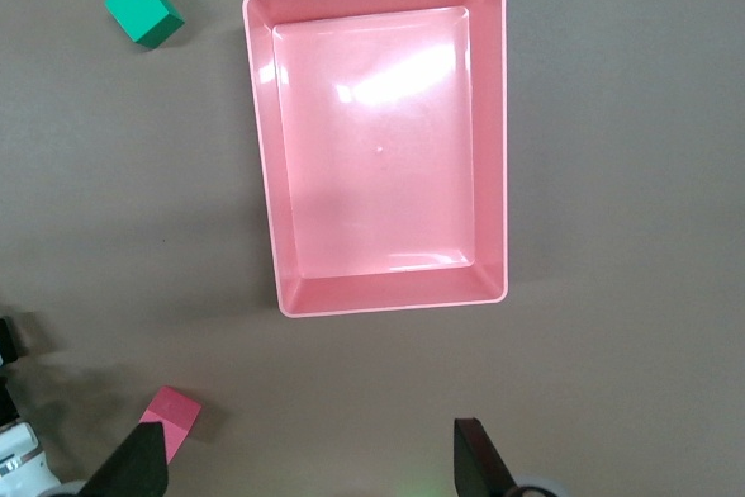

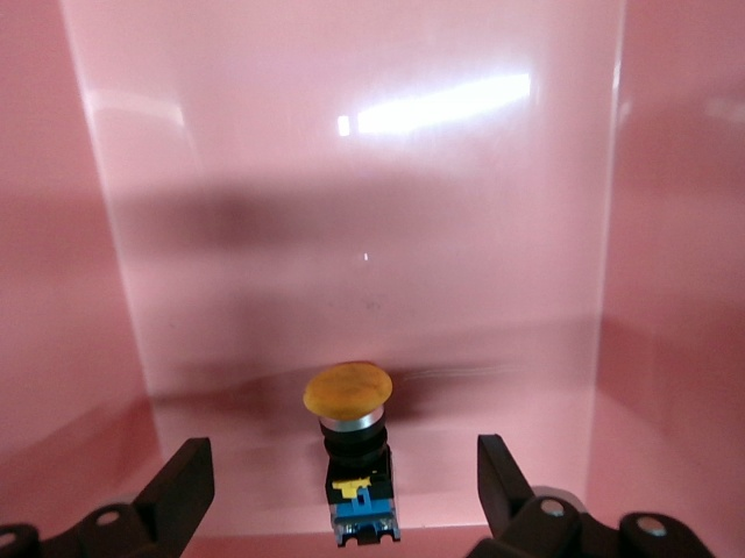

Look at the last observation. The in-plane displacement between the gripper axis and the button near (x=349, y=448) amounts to 0.0 cm to the right and 1.5 cm down.
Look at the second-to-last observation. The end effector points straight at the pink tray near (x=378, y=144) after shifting 5.6 cm to the right and 13.1 cm up.
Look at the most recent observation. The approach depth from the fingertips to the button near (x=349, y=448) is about 2.7 cm.
